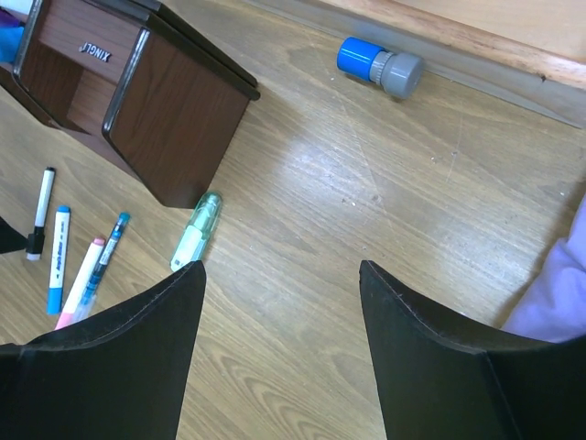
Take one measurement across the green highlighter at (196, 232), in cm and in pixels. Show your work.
Physical size ≈ 2.4 cm
Opposite edges: (186, 228), (209, 238)
Size in the image = sqrt((209 - 186)^2 + (238 - 228)^2) = 25 px
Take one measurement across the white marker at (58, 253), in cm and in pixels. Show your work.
Physical size ≈ 12.3 cm
Opposite edges: (53, 314), (63, 206)
Size in the image = sqrt((63 - 53)^2 + (314 - 206)^2) = 108 px
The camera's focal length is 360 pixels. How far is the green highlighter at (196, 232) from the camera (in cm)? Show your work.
Depth = focal length * physical size / size in the image = 360 * 2.4 / 25 = 34.6 cm
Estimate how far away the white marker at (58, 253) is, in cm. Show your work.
Depth = focal length * physical size / size in the image = 360 * 12.3 / 108 = 41.0 cm
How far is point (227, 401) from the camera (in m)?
0.338
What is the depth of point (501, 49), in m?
0.229
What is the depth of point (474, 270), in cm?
27.6
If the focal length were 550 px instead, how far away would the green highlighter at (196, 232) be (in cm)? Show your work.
Depth = focal length * physical size / size in the image = 550 * 2.4 / 25 = 52.8 cm
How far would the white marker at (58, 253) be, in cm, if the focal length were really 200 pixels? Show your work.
Depth = focal length * physical size / size in the image = 200 * 12.3 / 108 = 22.8 cm
